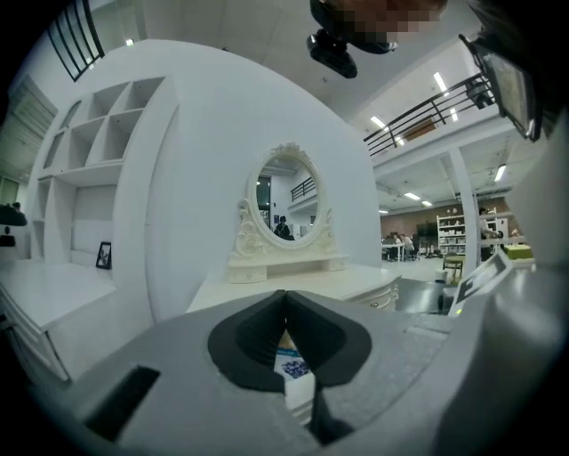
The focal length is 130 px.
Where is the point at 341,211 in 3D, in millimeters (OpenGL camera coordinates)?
(460, 119, -1026)

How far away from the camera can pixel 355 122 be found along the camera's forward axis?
3.792 m

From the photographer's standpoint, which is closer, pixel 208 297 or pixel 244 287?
pixel 208 297

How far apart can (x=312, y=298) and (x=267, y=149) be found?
3.082 feet

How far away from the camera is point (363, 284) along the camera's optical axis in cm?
50.9

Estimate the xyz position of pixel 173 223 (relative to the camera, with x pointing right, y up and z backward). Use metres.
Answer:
(-0.585, 0.017, -0.592)

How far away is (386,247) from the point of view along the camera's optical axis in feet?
18.433

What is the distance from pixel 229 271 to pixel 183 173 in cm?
59.9

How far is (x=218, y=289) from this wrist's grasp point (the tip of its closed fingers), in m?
0.510

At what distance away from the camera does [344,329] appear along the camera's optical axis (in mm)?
53

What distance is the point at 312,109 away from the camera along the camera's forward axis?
104.4 centimetres

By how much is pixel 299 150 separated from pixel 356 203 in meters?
0.682

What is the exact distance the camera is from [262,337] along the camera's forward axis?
0.074 m

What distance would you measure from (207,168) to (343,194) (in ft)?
3.330

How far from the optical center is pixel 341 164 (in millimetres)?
1096

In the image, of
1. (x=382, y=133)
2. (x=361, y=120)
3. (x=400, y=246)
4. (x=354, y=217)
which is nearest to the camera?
(x=354, y=217)

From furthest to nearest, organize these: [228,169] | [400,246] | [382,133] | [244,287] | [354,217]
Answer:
[400,246]
[382,133]
[354,217]
[228,169]
[244,287]

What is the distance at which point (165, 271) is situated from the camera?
552mm

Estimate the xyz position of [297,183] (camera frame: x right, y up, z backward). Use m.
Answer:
(0.088, 0.300, -0.901)

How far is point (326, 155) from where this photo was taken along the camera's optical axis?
1029 mm

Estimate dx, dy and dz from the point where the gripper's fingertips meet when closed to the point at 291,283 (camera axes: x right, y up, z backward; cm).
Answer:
(2.2, -20.7, -47.1)

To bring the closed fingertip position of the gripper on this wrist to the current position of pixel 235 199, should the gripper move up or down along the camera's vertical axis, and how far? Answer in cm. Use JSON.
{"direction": "up", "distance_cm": 20.3}

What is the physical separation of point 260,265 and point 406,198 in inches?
263.68

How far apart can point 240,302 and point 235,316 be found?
0.75 inches

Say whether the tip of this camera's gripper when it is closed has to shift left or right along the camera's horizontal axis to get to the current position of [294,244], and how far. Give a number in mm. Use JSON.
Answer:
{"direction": "right", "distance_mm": 53}

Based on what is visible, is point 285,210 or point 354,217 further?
point 354,217

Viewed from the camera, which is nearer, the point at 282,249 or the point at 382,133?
the point at 282,249
